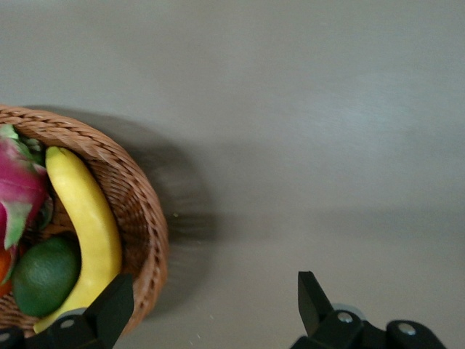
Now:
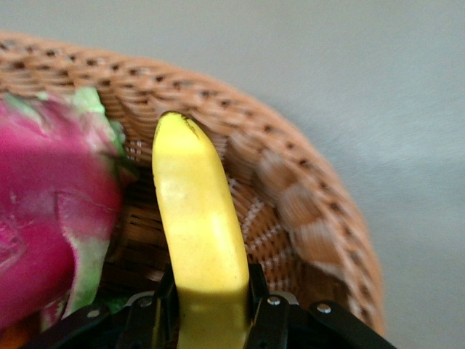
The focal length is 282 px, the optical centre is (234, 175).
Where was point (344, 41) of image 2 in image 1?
[177, 74]
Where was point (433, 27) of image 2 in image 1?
[228, 65]
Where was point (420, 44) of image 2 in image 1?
[221, 75]
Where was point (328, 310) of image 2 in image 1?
on the gripper
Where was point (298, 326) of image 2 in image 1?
on the gripper
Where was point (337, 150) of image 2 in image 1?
[177, 142]
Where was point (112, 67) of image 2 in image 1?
[24, 108]
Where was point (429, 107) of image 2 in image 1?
[229, 114]
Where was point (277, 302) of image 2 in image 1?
on the gripper
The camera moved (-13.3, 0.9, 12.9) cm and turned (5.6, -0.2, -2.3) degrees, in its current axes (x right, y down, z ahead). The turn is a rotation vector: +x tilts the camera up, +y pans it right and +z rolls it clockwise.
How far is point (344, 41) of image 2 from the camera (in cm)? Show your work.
Match in image 1: (177, 74)
Lens distortion: small
Without the rotation = (177, 74) rotated by (-5.6, 0.2, 2.3) degrees = (183, 102)
Disparity in x = 183 - 344 = -161 px
Pixels from centre = 183 - 234 = -51 px
Depth = (focal length * move right - pixels from centre * move ahead) / disparity = (282 * (-13.3) - (-51) * 12.9) / (-161) = (-3750.6 - (-657.9)) / (-161) = -3092.7 / (-161) = 19.2 cm
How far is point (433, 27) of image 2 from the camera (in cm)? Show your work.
Match in image 1: (228, 65)
Lens distortion: small
Without the rotation = (228, 65) rotated by (-5.6, 0.2, 2.3) degrees = (233, 96)
Disparity in x = 233 - 433 = -200 px
Pixels from centre = 233 - 234 = -1 px
Depth = (focal length * move right - pixels from centre * move ahead) / disparity = (282 * (-13.3) - (-1) * 12.9) / (-200) = (-3750.6 - (-12.9)) / (-200) = -3737.7 / (-200) = 18.7 cm
